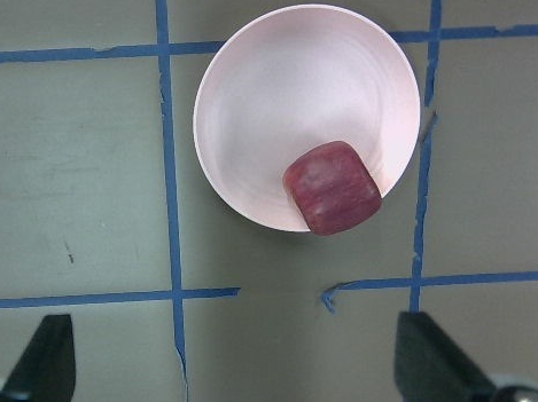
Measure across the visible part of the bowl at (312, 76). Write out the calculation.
Real span ≈ 19.5 cm
Edge pixels: (200, 161), (410, 66)
Span in pixels = √((410 - 200)² + (161 - 66)²) = 230 px
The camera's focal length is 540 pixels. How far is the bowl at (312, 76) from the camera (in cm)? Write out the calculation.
Distance = focal length · real span / span in pixels = 540 · 19.5 / 230 = 45.8 cm
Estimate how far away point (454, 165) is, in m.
0.51
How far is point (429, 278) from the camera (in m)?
0.54
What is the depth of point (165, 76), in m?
0.48
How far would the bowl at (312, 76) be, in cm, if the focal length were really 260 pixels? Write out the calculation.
Distance = focal length · real span / span in pixels = 260 · 19.5 / 230 = 22.0 cm
